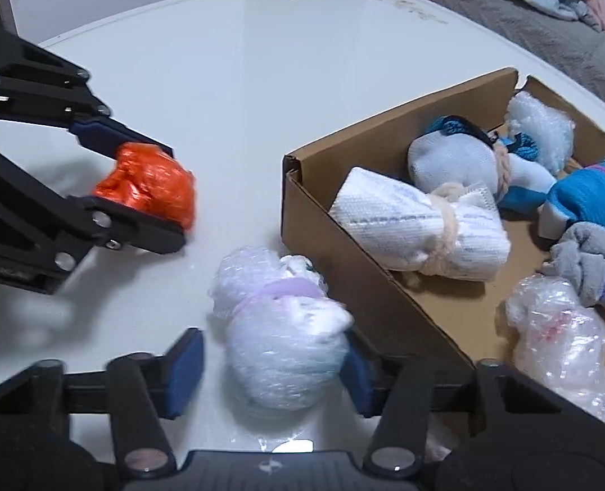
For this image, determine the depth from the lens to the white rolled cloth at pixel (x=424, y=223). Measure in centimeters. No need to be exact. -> I'd estimate 17cm.
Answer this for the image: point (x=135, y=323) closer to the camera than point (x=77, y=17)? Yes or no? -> Yes.
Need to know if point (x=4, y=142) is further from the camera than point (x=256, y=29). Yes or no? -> No.
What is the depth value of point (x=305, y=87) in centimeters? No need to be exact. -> It's 31cm away.
